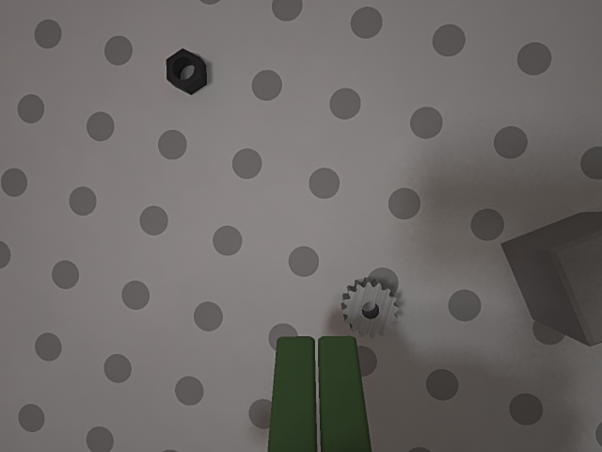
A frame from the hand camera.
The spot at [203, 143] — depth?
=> Depth: 16.4 cm.
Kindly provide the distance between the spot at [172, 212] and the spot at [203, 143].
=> Looks like 3.7 cm.
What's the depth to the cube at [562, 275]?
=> The cube at [562, 275] sits about 11.8 cm away.
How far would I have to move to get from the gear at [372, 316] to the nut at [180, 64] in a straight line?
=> Straight line: 14.6 cm.
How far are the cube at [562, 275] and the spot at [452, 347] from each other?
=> Around 5.8 cm, point to point.
